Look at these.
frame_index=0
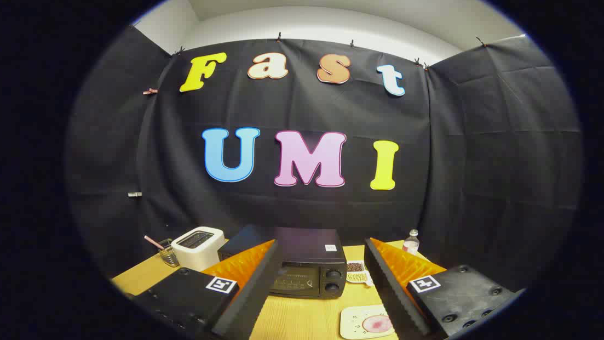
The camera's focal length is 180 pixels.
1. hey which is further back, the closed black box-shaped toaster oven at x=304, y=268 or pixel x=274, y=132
pixel x=274, y=132
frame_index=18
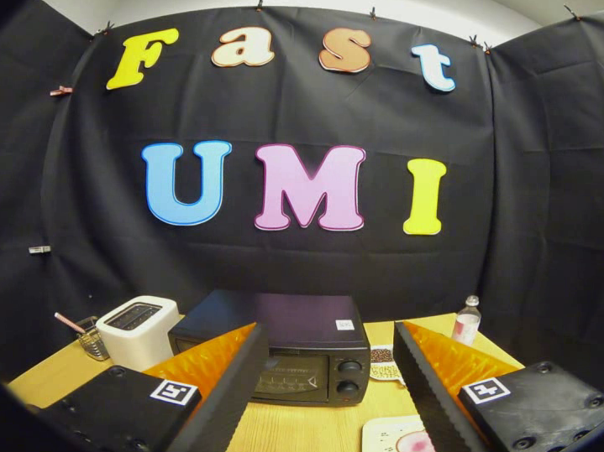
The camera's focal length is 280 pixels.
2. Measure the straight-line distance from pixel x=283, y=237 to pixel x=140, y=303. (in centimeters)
49.9
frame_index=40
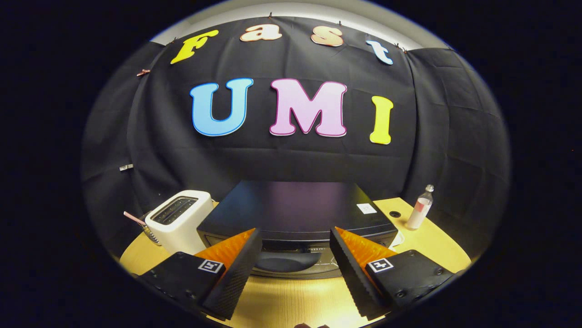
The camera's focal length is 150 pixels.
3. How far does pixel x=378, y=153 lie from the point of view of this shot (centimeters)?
73.1
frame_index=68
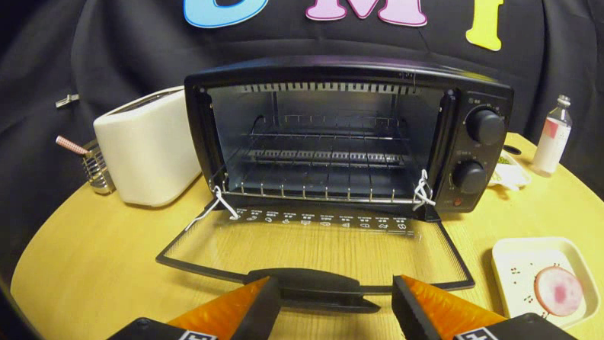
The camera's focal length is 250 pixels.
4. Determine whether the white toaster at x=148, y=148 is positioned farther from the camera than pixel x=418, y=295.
Yes.
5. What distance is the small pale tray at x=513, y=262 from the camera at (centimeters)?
18.3
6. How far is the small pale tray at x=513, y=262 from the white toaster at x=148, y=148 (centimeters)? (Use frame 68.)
46.1
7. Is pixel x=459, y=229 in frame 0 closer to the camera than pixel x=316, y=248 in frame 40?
No.
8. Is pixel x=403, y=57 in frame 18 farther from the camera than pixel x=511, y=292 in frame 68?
Yes.
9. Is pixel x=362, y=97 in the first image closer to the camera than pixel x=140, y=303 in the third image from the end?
No.
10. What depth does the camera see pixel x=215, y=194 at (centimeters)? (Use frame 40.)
66.4
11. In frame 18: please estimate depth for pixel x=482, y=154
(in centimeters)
92.6
